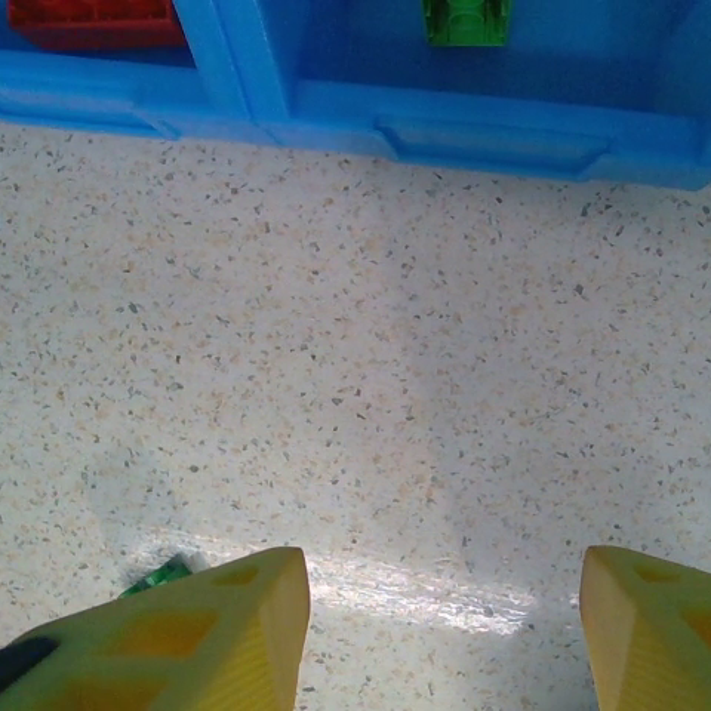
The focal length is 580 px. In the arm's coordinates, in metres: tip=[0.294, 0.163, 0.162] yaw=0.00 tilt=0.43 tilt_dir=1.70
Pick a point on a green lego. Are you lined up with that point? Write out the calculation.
Green lego: pixel (456, 22)
Where the gripper would land: (462, 433)
Offset right in the image: about -0.001 m
Offset up in the image: about 0.157 m
Image right, in the arm's axes = (cos(yaw), sin(yaw)) = (cos(0.00), sin(0.00)) = (1.000, 0.000)
Image up, in the arm's axes = (-sin(yaw), cos(yaw)) = (0.000, 1.000)
Move = offset right * image right + offset up * image up = -0.001 * (1.000, 0.000) + 0.157 * (0.000, 1.000) = (-0.001, 0.157) m
New position = tip + move = (0.294, 0.163) + (-0.001, 0.157) = (0.293, 0.320) m
Distance to move = sqrt((-0.001)^2 + 0.157^2) = 0.157 m
Lined up (within 0.02 m)? 0.157 >= 0.02, so no
